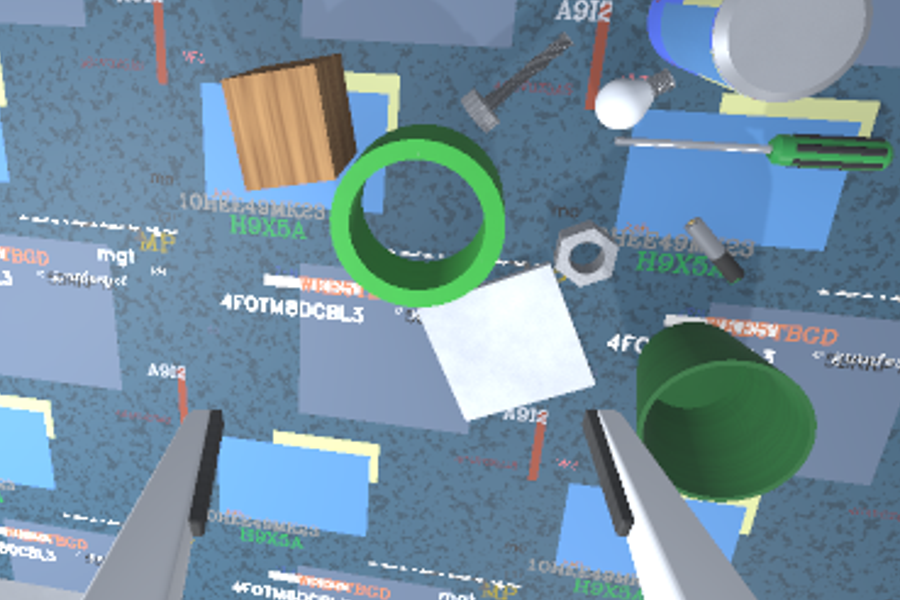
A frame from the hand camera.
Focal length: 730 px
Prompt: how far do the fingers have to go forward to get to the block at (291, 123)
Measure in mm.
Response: 241 mm

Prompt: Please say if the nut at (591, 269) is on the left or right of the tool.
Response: right

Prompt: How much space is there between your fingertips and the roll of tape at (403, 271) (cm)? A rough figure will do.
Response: 29 cm

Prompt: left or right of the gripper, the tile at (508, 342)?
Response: right

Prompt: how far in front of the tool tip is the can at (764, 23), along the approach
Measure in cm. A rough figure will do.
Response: 16 cm

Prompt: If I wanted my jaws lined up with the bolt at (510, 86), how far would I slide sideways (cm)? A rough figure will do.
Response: right by 8 cm

